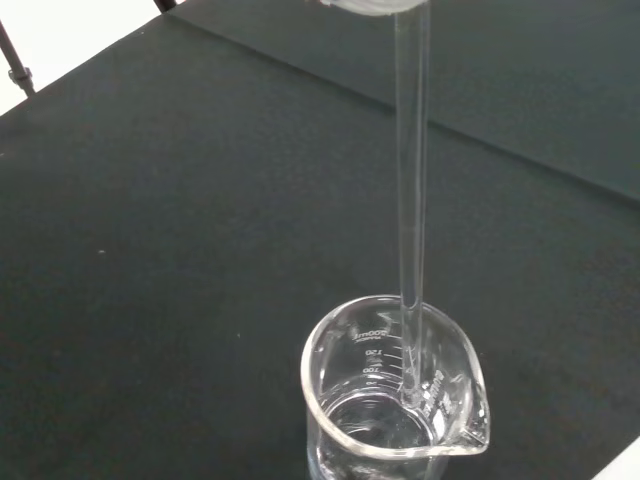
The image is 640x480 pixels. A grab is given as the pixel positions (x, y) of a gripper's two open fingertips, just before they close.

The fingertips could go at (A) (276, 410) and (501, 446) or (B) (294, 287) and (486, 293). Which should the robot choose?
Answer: A

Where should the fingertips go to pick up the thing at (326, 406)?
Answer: [[284, 376], [501, 436]]

